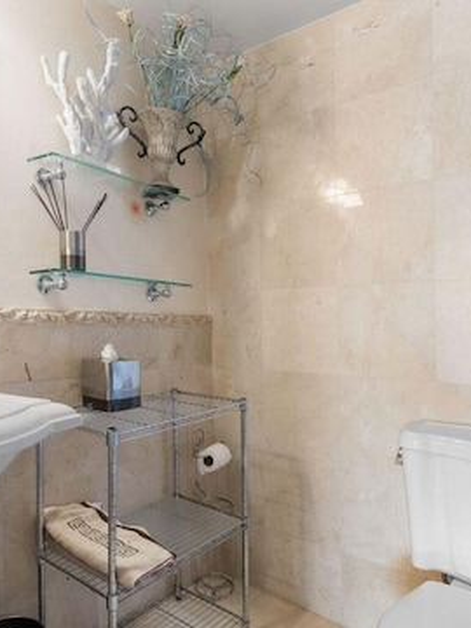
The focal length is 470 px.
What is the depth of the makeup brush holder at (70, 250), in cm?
130.8
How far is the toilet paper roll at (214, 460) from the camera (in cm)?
159.5
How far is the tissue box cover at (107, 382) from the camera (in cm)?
132.3
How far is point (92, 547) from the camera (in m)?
1.19
